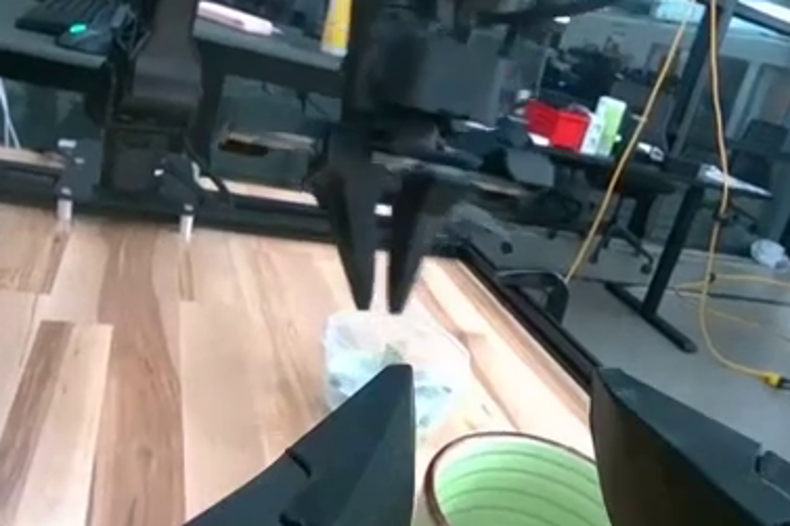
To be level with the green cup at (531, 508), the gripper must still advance 12cm.
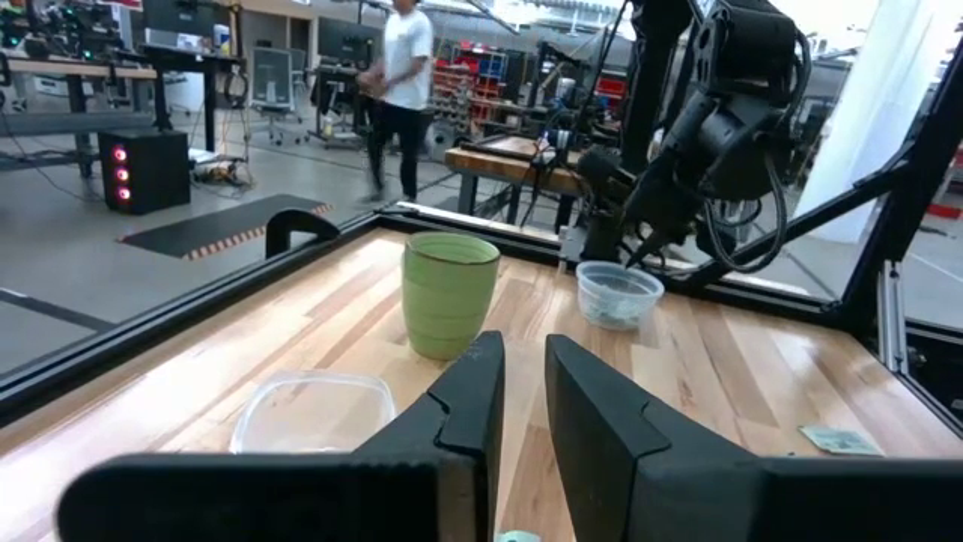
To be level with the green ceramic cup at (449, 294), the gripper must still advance 32cm.
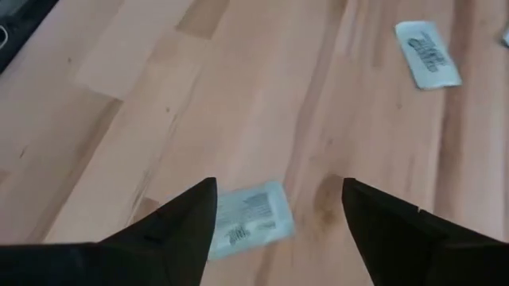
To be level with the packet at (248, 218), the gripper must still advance 3cm.
